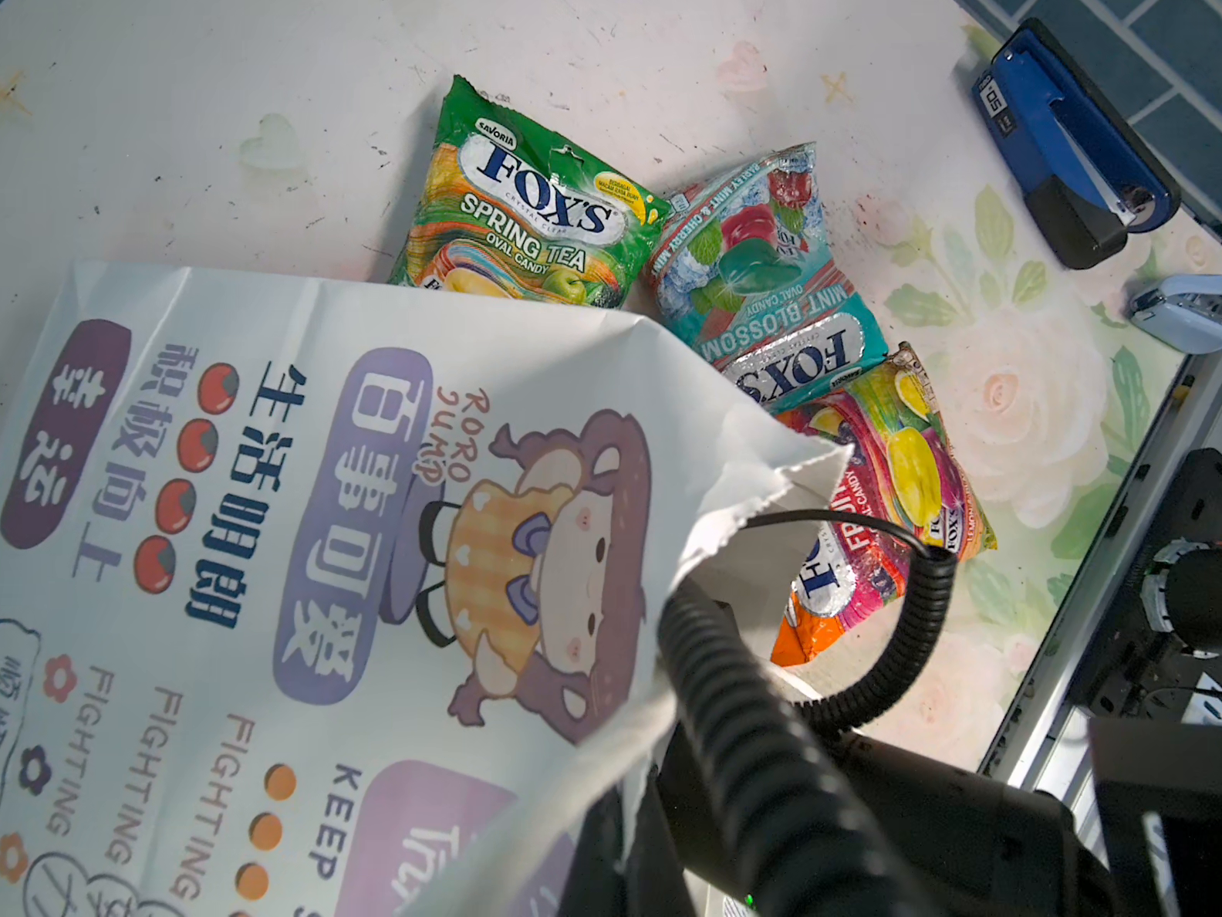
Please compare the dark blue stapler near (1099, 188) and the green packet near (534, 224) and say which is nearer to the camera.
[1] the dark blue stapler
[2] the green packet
2
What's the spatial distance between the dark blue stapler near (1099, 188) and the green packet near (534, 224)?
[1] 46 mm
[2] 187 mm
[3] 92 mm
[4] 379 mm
4
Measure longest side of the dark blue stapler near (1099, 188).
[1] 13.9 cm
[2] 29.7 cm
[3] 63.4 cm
1
